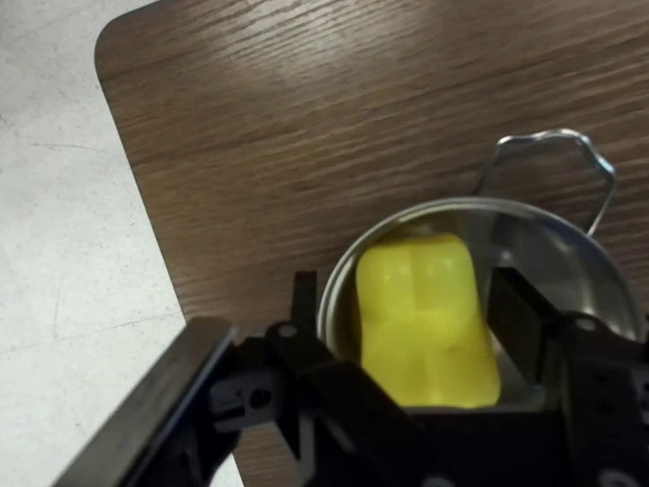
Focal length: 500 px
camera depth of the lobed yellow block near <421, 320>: 15.7 cm.
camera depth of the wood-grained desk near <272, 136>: 19.6 cm.
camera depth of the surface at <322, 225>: 20.0 cm.
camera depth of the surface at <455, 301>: 15.7 cm.
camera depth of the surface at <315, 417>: 9.7 cm.
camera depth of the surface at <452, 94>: 17.7 cm.
